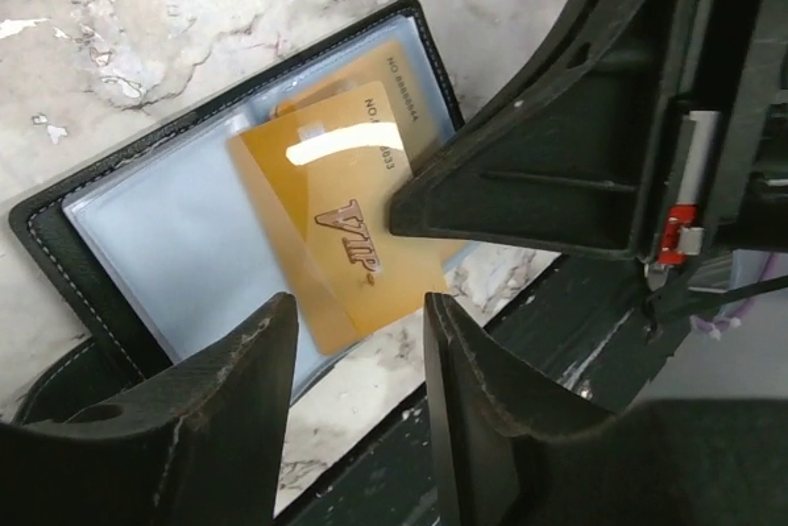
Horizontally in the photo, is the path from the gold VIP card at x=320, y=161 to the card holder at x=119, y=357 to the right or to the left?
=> Left.
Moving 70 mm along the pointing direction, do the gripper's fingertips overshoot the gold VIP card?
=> Yes.
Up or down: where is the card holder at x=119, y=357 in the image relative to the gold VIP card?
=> Down.
